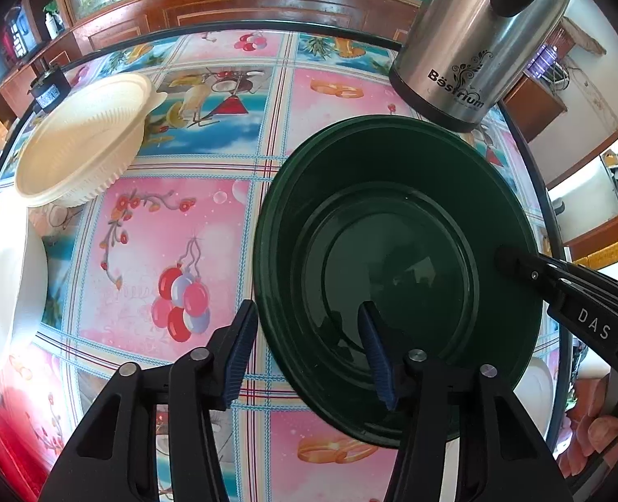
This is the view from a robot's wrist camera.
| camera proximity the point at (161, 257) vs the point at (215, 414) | The point at (215, 414). |
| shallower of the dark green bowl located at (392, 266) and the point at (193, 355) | The point at (193, 355). |
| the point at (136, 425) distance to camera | 4.5 cm. |
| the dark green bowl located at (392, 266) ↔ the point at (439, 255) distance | 4.0 cm. |
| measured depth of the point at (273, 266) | 9.1 cm. |
